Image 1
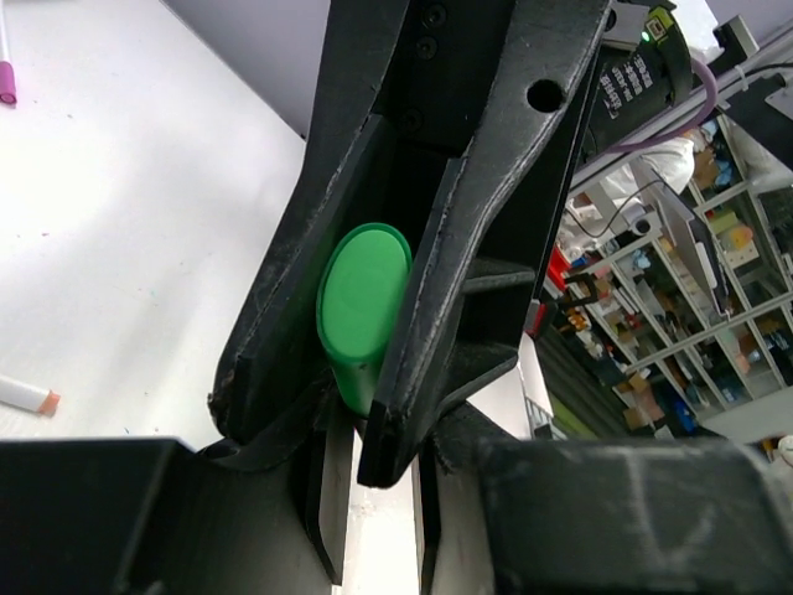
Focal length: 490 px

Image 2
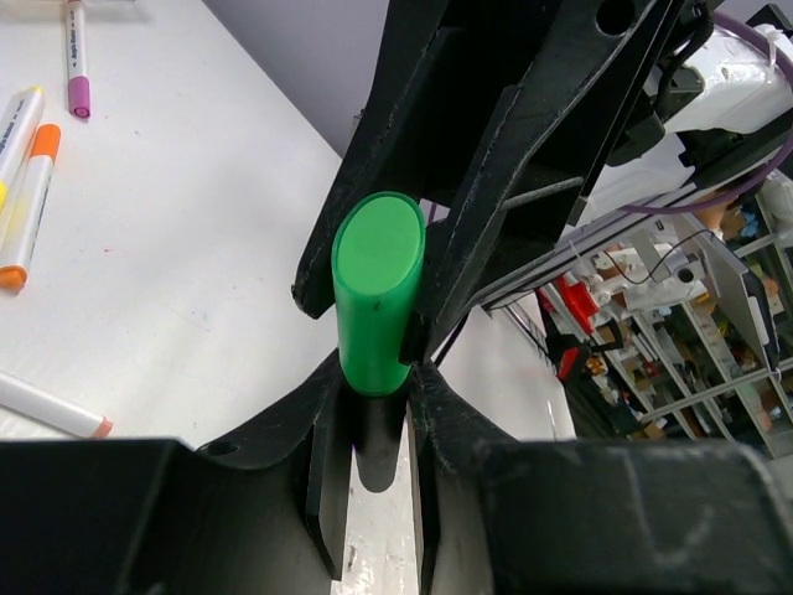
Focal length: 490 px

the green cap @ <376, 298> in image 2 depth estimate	83 millimetres
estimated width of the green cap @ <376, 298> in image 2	15 millimetres
